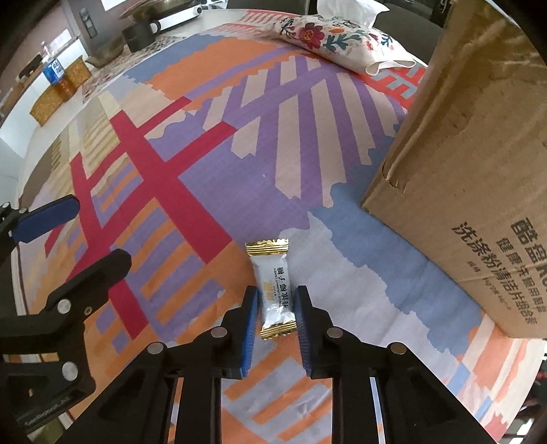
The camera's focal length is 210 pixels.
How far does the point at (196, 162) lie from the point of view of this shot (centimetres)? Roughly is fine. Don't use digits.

seventeen centimetres

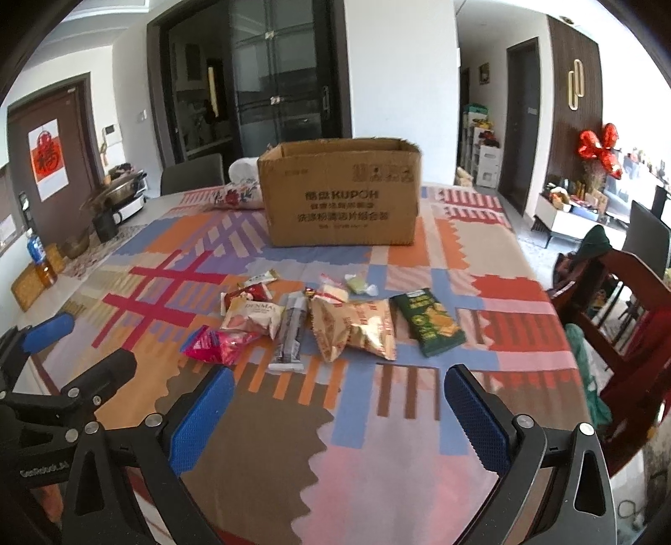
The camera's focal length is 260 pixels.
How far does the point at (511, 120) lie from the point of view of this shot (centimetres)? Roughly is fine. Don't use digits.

two hundred twenty centimetres

